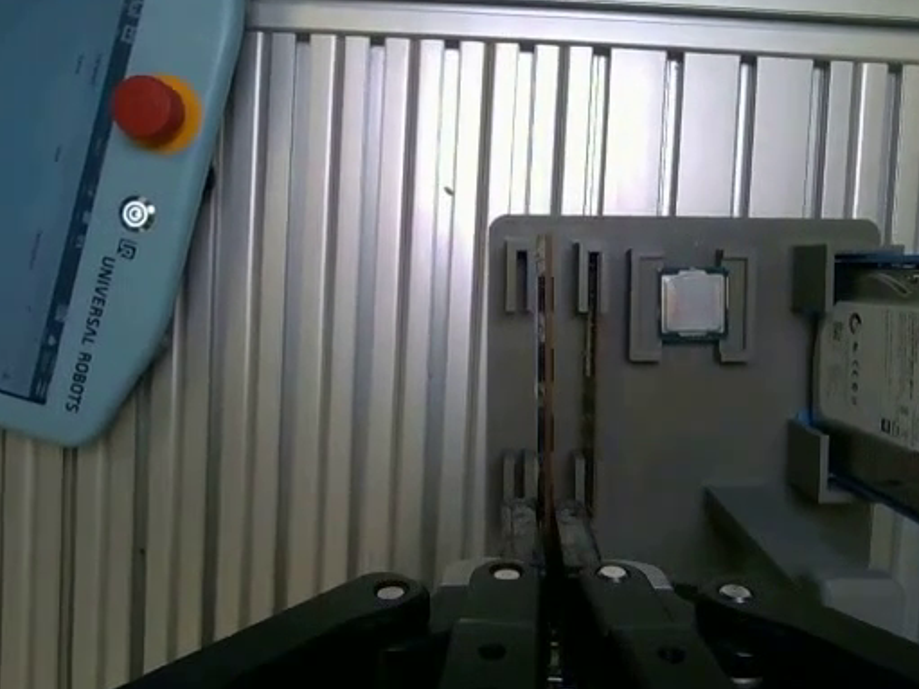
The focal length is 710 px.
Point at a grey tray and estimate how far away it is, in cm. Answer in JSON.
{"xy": [633, 454], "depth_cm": 37.7}
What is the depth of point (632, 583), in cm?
11.4
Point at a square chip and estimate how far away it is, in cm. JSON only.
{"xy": [693, 299], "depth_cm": 36.1}
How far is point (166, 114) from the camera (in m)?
0.31
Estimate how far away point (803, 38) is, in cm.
37.2
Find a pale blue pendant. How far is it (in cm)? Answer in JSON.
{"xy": [42, 132], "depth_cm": 34.1}
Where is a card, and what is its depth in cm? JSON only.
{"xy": [590, 382], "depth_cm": 37.2}
